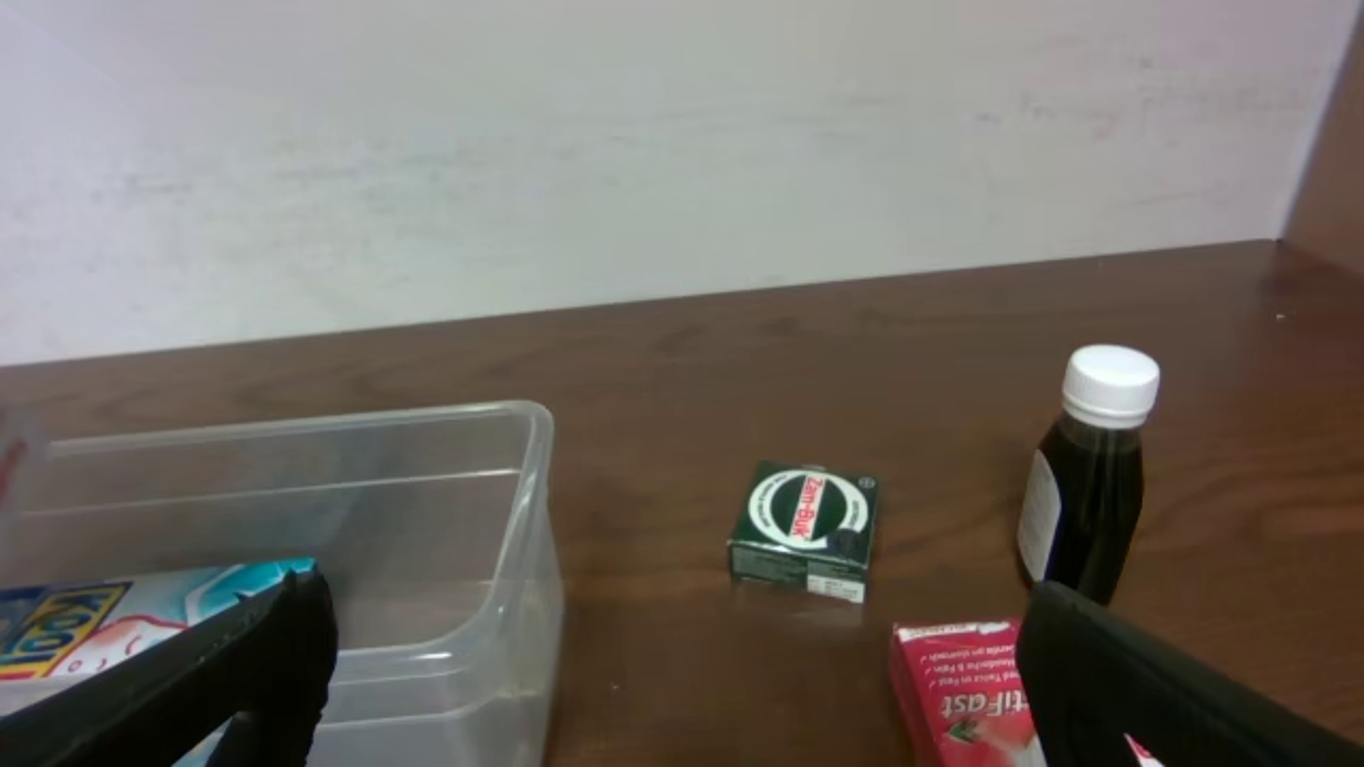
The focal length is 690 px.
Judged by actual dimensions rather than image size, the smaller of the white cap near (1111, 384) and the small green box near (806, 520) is the white cap.
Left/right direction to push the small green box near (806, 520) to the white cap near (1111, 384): right.
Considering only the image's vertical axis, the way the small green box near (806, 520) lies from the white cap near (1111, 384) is down.
